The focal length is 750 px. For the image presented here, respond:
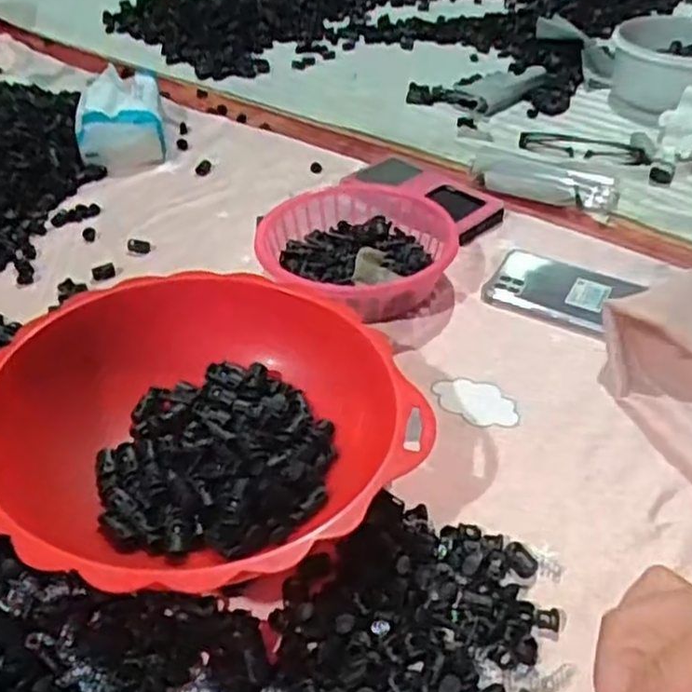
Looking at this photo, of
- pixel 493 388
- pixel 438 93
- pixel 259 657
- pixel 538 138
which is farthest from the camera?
pixel 438 93

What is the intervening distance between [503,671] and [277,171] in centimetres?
57.4

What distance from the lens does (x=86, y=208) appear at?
2.540 feet

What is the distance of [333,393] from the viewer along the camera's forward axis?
0.49 metres

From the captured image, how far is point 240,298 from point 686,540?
12.67 inches

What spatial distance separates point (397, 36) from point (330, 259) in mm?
716

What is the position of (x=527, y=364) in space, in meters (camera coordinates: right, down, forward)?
(0.139, 0.014, 0.568)

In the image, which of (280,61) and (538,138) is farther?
(280,61)

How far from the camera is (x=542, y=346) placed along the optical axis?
0.59 m

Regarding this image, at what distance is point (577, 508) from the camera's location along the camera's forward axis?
1.512 feet

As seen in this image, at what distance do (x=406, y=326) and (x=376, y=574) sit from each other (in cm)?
24.1

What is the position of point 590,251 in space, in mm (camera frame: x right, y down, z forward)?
(226, -87, 681)

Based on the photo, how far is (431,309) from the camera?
0.63 meters

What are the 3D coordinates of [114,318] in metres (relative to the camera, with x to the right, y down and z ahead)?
(-0.158, -0.019, 0.511)

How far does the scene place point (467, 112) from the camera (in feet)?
3.08

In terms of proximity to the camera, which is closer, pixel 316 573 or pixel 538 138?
pixel 316 573

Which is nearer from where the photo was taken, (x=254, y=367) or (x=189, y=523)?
(x=189, y=523)

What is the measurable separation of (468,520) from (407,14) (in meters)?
1.08

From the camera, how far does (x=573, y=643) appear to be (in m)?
0.40

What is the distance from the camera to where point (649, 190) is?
77.4cm

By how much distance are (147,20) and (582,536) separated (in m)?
1.09

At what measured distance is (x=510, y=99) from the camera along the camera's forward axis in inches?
38.49

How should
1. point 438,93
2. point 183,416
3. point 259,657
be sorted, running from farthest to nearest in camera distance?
1. point 438,93
2. point 183,416
3. point 259,657
